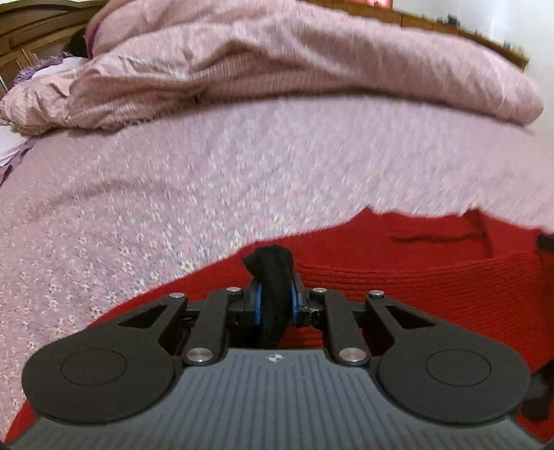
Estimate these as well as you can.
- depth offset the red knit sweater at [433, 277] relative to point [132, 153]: -17.0 centimeters
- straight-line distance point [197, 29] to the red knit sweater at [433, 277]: 62.2 centimeters
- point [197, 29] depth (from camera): 45.0 centimeters
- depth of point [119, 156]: 34.7 centimeters
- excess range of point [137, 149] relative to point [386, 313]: 27.9 centimeters
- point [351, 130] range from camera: 38.2 centimeters
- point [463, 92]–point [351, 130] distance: 38.4 centimeters
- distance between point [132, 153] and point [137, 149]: 1.2 centimeters
